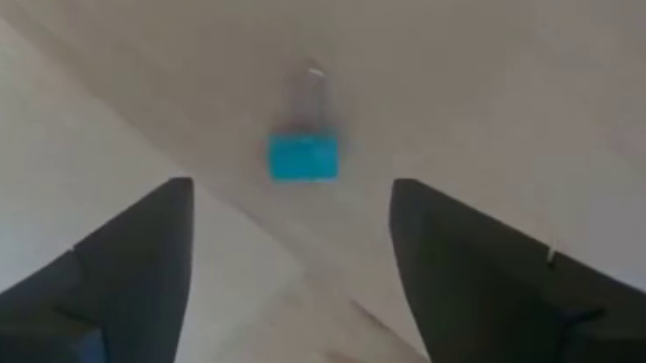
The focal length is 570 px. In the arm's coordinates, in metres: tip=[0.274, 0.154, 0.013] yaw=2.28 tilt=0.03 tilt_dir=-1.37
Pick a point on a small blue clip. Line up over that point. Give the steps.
Small blue clip: at (302, 156)
Spot straight below the gripper: (303, 165)
Gap right in the image ≈ 0.000 m
Gap up in the image ≈ 0.003 m
Image right, in the arm's axes = (cos(yaw), sin(yaw)) = (cos(2.28), sin(2.28)) = (-0.651, 0.759)
Image up, in the arm's axes = (-sin(yaw), cos(yaw)) = (-0.759, -0.651)
Move = gap right * image right + gap up * image up = 0.000 * (-0.651, 0.759) + 0.003 * (-0.759, -0.651) = (-0.002, -0.002) m
Goal = tip + move = (0.274, 0.154) + (-0.002, -0.002) = (0.272, 0.152) m
Distance to move = sqrt((-0.002)^2 + (-0.002)^2) = 0.003 m
Already lined up (within 0.02 m)? 0.003 < 0.02, so yes
